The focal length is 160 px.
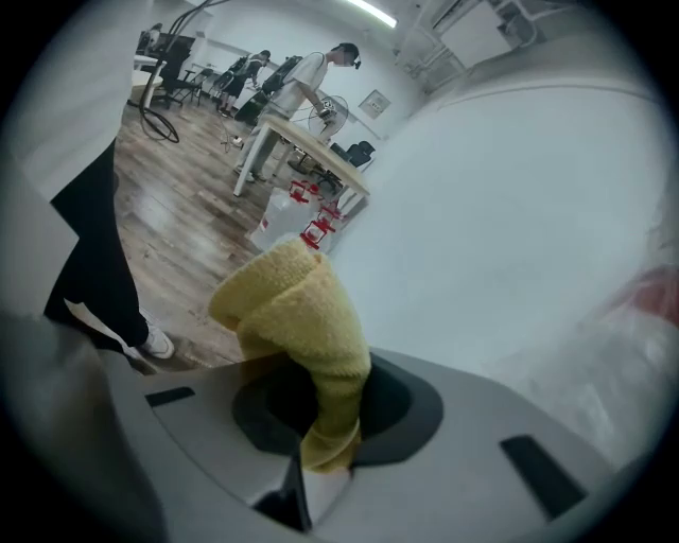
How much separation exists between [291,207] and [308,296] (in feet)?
3.249

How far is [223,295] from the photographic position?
0.067 meters

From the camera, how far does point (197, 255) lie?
0.772 metres

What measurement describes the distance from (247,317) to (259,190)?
6.129ft

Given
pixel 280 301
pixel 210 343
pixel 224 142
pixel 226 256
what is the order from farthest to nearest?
pixel 224 142 > pixel 226 256 > pixel 210 343 > pixel 280 301

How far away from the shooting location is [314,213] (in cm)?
100.0

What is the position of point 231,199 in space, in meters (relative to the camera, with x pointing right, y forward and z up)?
(-0.950, 1.180, 0.601)

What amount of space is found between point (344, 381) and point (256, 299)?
0.193 feet

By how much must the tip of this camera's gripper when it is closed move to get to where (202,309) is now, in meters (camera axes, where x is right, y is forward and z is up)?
(-0.697, 0.547, -0.151)

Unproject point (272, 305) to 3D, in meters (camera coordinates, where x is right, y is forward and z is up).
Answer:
(-0.030, 0.065, -0.016)

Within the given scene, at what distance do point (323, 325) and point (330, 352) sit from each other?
0.046 feet

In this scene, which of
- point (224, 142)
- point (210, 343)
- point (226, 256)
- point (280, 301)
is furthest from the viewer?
point (224, 142)

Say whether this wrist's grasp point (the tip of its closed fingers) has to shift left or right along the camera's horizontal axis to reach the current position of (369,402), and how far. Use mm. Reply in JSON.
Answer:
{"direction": "right", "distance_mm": 23}

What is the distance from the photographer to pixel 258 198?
56.20 inches

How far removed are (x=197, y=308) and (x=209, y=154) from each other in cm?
177.3

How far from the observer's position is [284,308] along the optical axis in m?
0.065

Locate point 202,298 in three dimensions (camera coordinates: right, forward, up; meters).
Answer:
(-0.726, 0.681, -0.155)

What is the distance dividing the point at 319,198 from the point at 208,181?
1.049 m

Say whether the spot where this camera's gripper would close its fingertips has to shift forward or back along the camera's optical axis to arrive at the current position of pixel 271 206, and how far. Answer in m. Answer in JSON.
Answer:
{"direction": "forward", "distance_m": 0.819}

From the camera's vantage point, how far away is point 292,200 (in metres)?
0.920

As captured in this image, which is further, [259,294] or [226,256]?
[226,256]

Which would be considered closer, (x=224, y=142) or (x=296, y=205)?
(x=296, y=205)

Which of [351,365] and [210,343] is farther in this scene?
[210,343]

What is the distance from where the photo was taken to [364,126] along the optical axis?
2716mm

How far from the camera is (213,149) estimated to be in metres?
1.368

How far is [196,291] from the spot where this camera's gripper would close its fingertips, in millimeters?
950

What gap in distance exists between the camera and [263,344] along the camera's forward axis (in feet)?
0.248
